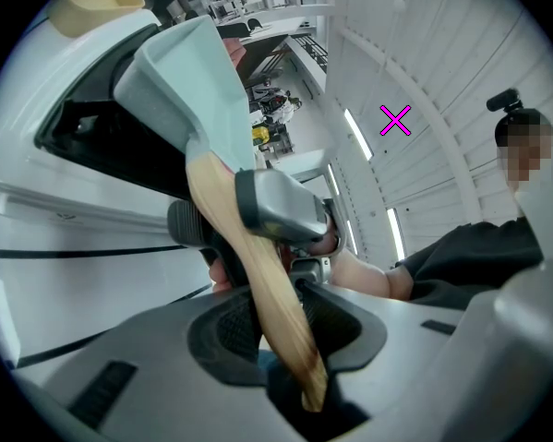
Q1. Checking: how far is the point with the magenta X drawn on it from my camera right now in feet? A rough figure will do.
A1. 5 feet

